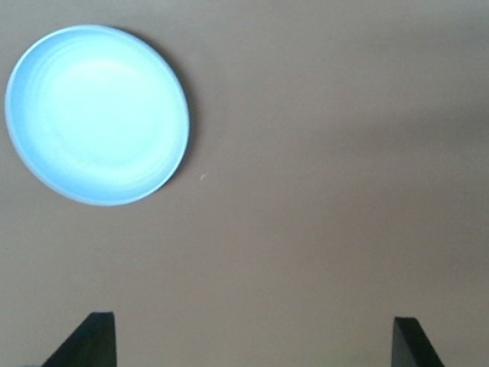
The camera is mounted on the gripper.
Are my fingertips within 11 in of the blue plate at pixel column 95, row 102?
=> no
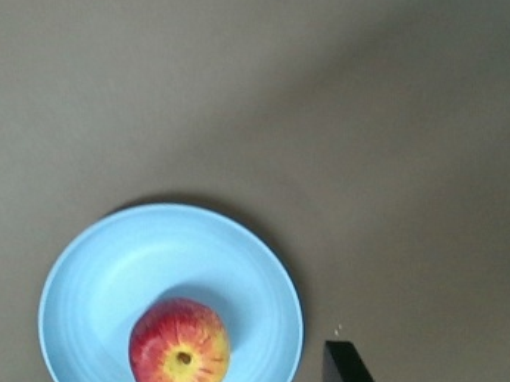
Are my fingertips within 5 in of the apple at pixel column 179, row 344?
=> no
